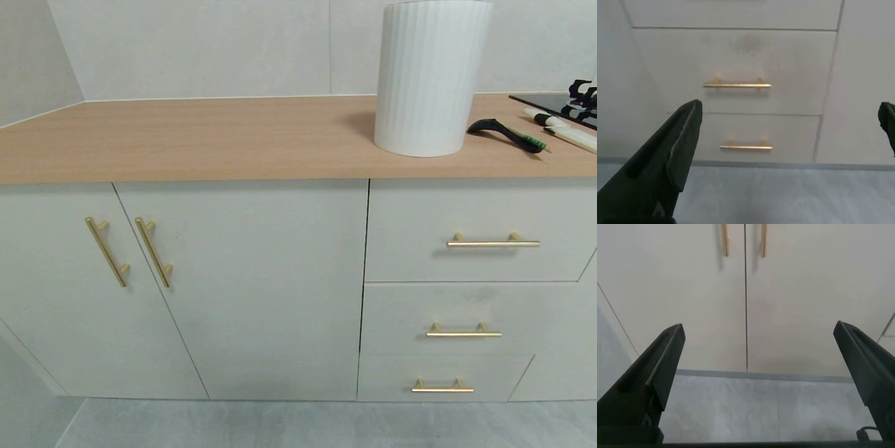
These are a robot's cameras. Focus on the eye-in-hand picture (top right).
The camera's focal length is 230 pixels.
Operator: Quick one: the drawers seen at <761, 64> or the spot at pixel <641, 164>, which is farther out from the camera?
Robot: drawers seen at <761, 64>
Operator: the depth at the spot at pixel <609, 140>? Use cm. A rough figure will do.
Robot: 78
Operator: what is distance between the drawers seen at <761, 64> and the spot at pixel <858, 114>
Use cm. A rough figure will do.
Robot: 28
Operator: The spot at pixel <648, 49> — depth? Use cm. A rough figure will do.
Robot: 51
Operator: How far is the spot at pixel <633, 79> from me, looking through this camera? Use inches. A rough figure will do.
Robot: 23
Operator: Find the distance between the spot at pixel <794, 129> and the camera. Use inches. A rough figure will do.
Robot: 25
